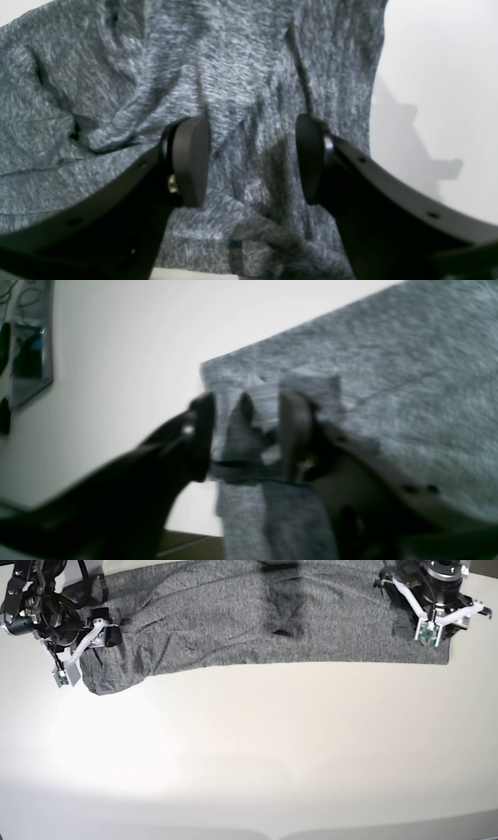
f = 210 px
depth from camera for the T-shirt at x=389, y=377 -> 14.3 centimeters
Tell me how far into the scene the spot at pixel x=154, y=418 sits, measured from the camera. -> 25.3 centimeters
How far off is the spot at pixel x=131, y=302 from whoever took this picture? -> 28.3 centimeters
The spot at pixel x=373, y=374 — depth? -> 14.8 centimeters
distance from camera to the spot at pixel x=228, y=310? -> 20.7 centimeters
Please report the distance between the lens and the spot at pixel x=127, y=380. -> 28.3 centimeters
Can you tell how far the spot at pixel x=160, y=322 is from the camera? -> 25.4 centimeters
